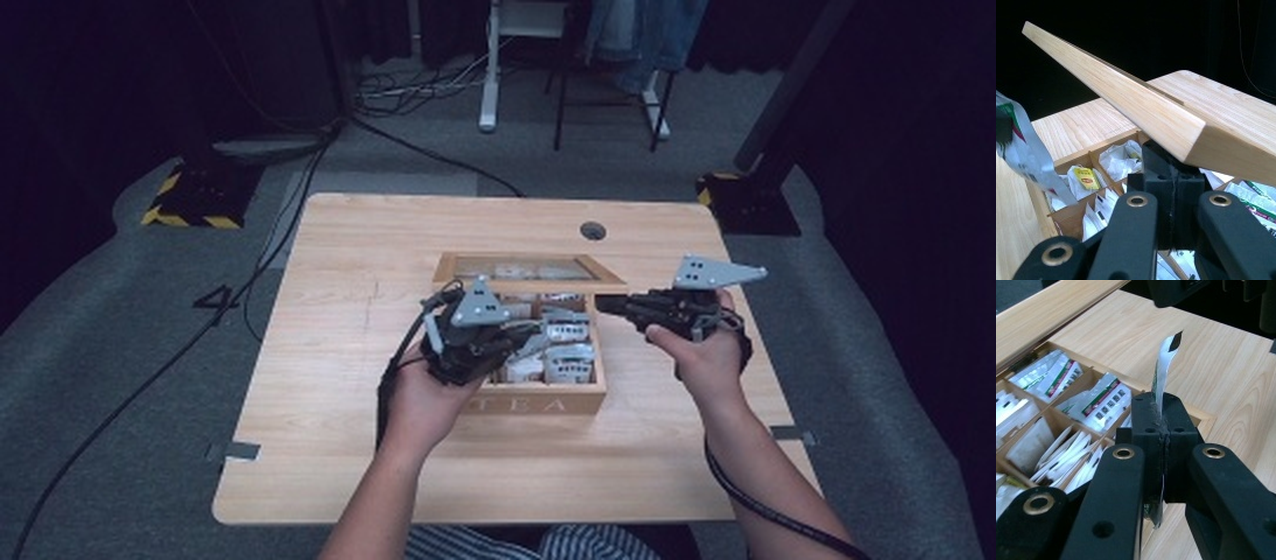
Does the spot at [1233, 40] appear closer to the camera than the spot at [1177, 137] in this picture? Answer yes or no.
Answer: no
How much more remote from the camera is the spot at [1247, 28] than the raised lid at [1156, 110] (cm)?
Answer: roughly 139.7 cm
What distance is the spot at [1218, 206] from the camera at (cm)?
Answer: roughly 6.8 cm
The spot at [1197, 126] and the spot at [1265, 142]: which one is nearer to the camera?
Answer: the spot at [1197, 126]
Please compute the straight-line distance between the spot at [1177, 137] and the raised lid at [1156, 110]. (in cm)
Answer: roughly 1.2 cm
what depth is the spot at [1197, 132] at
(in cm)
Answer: roughly 6.4 cm
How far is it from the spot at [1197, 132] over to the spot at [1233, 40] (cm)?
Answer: roughly 163.0 cm
